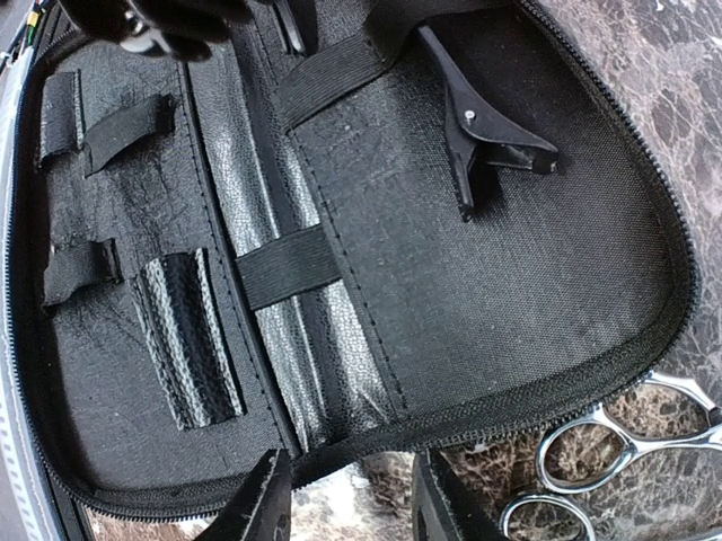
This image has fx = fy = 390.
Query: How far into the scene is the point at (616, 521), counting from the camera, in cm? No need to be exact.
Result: 8 centimetres
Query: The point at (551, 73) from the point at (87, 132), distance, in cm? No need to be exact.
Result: 18 centimetres
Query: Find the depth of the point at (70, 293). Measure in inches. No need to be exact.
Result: 5 inches
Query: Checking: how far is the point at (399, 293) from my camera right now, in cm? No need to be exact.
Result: 10 centimetres
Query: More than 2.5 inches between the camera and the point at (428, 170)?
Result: yes
